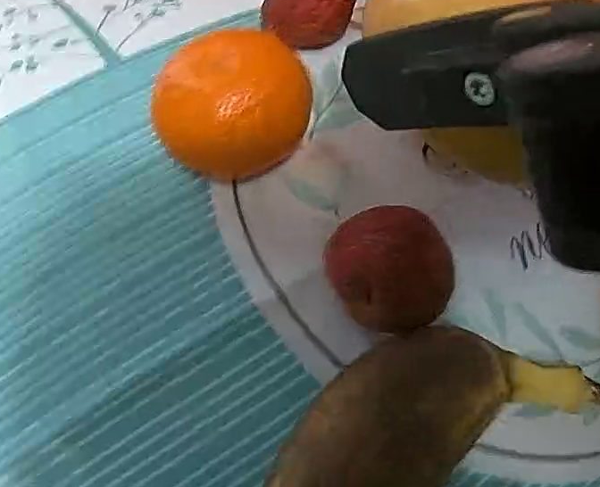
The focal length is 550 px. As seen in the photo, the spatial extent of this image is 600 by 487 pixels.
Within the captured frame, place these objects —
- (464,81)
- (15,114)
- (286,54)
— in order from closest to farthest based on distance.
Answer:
1. (464,81)
2. (286,54)
3. (15,114)

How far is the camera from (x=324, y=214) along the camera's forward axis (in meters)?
0.163

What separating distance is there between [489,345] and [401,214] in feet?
0.137

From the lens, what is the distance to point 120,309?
0.142 metres

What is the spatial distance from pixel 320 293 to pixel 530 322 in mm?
65

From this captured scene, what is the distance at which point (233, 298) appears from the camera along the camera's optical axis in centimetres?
14.7

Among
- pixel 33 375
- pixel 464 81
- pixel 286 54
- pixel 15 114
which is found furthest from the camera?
pixel 15 114

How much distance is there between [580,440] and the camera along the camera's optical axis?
13.8 cm

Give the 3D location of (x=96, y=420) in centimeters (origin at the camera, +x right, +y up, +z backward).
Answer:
(-5.2, -4.2, -12.6)

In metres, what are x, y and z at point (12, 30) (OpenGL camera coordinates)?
(-0.117, 0.097, -0.197)

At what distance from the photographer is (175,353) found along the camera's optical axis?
13.7 cm

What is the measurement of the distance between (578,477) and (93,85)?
0.663ft

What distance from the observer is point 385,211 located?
0.145 m

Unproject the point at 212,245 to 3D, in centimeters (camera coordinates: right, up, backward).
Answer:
(-2.5, 0.0, -15.4)

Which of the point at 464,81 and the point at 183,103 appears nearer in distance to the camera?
the point at 464,81

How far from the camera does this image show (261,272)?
151mm

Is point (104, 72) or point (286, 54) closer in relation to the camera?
point (286, 54)

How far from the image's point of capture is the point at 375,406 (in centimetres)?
10.1

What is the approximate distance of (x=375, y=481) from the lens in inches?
3.67

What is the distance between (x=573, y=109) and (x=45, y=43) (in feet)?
0.687

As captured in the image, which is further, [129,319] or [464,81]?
[129,319]

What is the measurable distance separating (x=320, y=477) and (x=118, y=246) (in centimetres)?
9.0
